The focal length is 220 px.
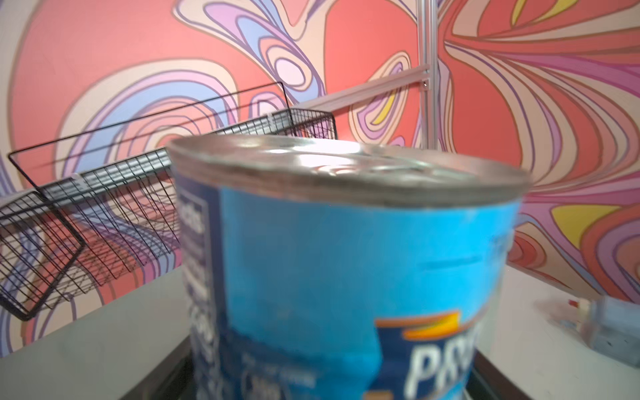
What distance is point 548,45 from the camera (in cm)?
40.3

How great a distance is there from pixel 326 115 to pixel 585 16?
1.441ft

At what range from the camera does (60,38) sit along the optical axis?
11.79 inches

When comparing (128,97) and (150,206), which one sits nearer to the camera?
(128,97)

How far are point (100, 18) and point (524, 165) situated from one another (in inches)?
31.75

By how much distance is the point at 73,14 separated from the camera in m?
0.30

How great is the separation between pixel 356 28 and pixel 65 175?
58.0 centimetres

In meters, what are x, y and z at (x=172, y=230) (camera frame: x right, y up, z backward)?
(-0.281, -0.061, -0.418)

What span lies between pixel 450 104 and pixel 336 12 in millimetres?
360

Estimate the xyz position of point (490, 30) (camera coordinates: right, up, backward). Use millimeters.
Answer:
(350, 321, -464)

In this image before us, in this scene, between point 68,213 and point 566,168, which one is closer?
point 68,213

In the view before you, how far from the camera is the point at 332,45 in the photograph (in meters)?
0.48

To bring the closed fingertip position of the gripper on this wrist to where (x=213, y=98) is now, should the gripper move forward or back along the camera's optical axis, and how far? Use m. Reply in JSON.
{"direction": "forward", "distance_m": 0.306}

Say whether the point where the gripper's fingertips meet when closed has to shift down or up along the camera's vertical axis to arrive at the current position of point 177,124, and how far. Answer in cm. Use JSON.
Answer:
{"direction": "up", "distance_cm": 16.7}

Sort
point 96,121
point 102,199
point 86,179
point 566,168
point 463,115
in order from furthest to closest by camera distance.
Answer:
point 463,115
point 566,168
point 102,199
point 96,121
point 86,179

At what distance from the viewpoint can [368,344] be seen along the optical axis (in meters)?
0.05

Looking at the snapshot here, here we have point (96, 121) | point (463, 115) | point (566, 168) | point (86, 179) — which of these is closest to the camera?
point (86, 179)

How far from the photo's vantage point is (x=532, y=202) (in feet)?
1.70

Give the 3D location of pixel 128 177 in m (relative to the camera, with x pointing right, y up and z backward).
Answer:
(-0.293, 0.026, -0.337)

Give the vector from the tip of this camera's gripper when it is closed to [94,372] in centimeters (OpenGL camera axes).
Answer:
(-16.7, -7.1, -7.1)

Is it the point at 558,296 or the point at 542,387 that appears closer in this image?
the point at 542,387

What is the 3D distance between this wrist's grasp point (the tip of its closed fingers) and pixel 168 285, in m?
0.22

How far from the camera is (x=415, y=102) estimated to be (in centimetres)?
62.7

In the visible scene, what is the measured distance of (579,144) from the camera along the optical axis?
16.39 inches

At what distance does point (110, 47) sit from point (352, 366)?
480mm

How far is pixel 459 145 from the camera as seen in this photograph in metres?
0.61

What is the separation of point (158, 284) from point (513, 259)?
2.604 ft
